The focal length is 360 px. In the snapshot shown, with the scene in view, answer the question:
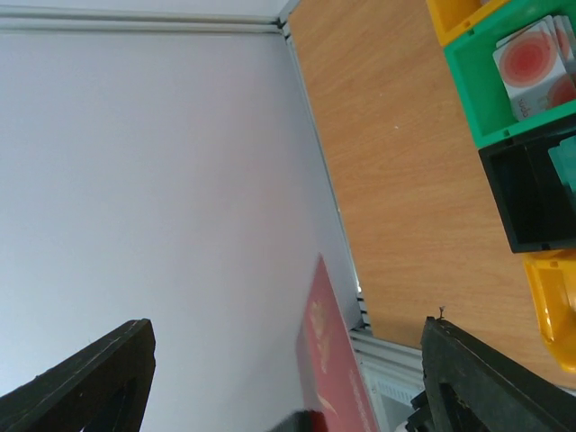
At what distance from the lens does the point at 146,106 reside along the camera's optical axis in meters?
0.659

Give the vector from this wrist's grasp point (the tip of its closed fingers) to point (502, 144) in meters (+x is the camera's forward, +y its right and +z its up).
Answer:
(0.268, 0.225, 0.105)

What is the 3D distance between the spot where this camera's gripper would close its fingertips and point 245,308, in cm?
63.5

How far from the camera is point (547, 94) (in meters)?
0.355

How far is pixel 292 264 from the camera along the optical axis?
767mm

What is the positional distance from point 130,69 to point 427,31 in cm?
51.4

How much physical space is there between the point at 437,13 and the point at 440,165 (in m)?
0.209

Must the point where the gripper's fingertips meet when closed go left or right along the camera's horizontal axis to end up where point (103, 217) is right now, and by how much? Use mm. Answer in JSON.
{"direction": "left", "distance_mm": 312}

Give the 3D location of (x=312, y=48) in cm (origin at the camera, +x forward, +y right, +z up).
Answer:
(69.7, 5.4, 32.7)

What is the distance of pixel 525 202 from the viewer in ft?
1.284

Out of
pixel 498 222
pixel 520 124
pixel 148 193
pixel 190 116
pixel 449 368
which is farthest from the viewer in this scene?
pixel 190 116

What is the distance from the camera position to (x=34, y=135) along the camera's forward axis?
1.867 ft

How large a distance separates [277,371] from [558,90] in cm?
65.2

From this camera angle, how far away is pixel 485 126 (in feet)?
1.257

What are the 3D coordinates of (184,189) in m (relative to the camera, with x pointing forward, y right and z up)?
(0.676, -0.192, 0.046)

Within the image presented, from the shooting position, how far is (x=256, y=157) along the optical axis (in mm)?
756

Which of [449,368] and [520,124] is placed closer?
[449,368]

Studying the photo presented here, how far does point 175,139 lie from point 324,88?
0.308 meters

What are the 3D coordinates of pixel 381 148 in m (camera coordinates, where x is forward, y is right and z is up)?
(0.611, 0.165, 0.111)

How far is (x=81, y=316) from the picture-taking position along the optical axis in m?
0.571

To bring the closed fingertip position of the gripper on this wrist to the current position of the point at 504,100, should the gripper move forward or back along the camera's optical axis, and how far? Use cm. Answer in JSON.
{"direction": "forward", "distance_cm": 29.9}

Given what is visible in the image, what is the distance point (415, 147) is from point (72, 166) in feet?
1.845

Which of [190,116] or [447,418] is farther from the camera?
[190,116]

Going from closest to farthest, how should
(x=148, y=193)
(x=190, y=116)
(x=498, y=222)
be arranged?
(x=498, y=222) < (x=148, y=193) < (x=190, y=116)

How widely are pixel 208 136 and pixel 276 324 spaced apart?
1.344ft

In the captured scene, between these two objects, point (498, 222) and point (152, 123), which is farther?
point (152, 123)

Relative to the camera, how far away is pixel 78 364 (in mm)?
68
